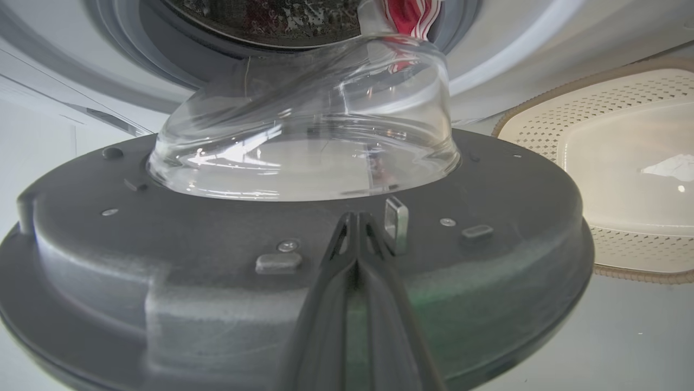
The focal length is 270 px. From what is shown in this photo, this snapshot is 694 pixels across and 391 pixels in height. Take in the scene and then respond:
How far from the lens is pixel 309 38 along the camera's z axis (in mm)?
350

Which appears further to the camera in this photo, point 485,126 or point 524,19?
point 485,126

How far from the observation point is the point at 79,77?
22.2 cm

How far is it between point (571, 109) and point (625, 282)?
0.884ft

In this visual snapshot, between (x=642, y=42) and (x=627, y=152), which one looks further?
(x=627, y=152)

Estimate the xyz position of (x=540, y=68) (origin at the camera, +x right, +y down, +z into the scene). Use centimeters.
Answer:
(22.4, -16.7, 30.2)

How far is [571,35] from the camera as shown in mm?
238

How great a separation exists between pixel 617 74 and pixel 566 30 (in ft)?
0.356

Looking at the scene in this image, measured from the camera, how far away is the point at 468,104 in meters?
0.420

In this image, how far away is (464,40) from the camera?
26.8cm

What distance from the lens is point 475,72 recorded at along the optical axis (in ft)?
1.087

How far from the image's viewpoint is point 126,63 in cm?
22.3

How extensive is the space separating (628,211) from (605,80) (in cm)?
21.1

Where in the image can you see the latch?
(396, 218)

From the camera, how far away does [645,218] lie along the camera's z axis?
357mm

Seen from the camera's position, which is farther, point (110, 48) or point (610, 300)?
point (610, 300)

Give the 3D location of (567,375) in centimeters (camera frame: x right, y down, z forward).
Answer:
(39.3, 28.6, 45.5)

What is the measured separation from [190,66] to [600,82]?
0.438 m
